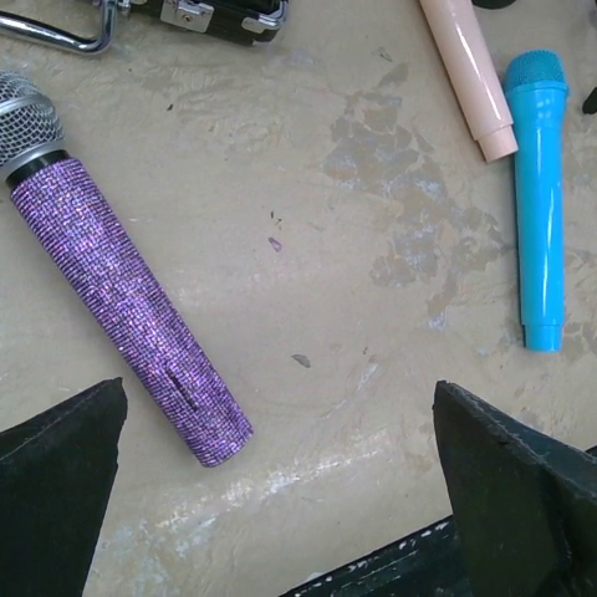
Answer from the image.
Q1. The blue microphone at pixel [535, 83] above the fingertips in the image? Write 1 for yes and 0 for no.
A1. 1

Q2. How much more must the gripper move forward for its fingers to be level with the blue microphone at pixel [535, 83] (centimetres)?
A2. Approx. 31.2 cm

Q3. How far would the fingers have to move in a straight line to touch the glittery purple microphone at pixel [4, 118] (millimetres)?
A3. Approx. 208 mm

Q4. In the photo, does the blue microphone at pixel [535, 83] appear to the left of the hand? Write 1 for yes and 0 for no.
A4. 0

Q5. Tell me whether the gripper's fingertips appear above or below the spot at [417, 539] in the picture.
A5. Above

